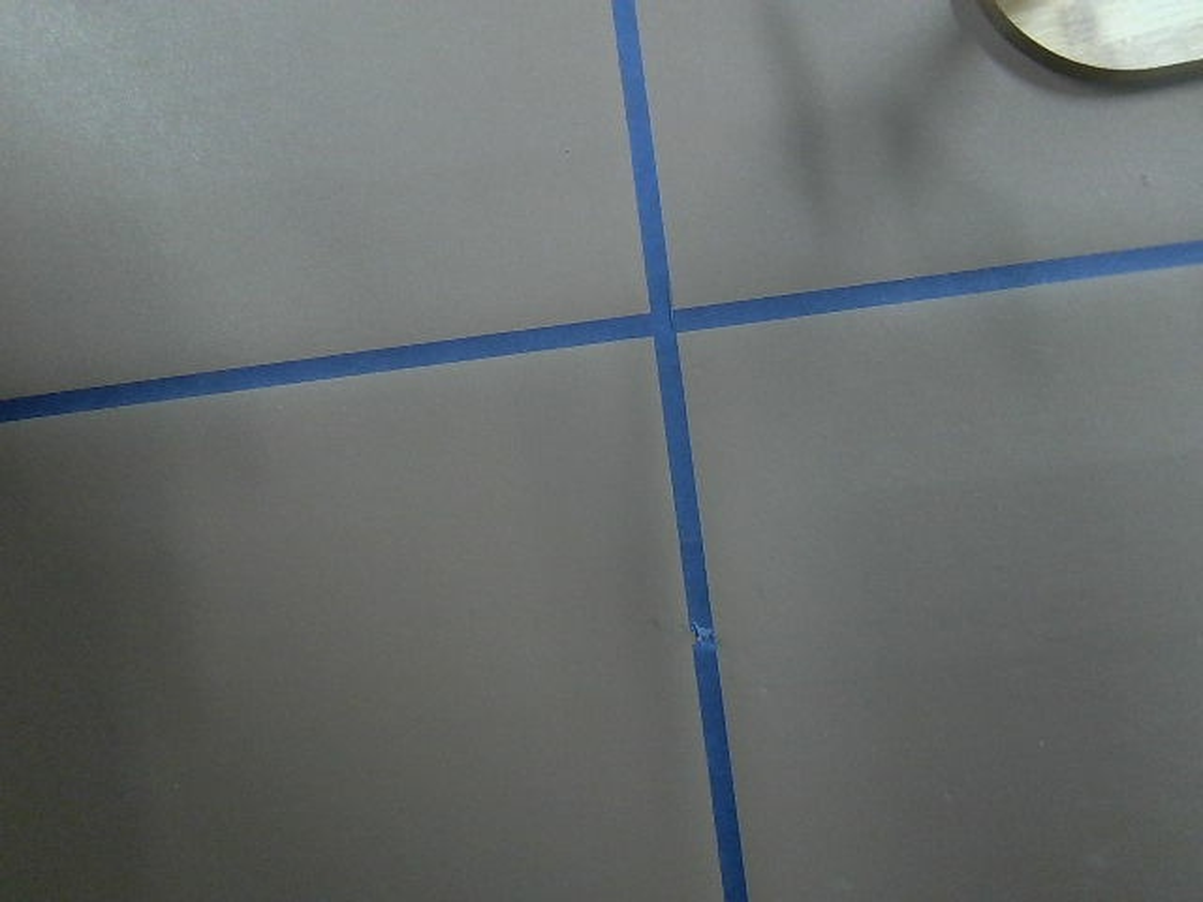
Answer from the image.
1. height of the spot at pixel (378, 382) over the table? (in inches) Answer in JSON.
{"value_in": 0.0}
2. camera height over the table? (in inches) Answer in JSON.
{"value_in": 14.5}
